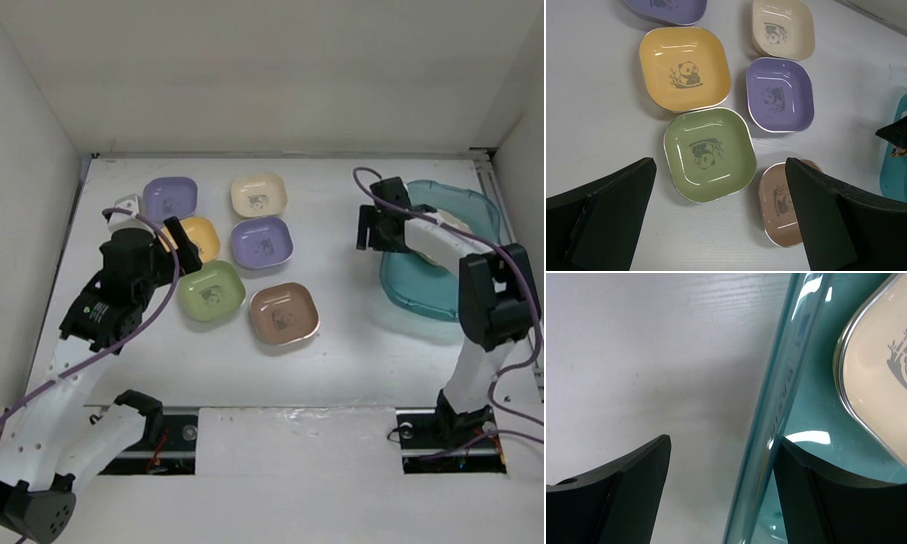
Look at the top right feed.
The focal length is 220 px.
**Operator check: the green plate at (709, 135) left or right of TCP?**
Left.

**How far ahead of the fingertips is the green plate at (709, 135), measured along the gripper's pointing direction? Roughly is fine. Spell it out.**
Seventeen centimetres.

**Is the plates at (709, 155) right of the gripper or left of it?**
Left.

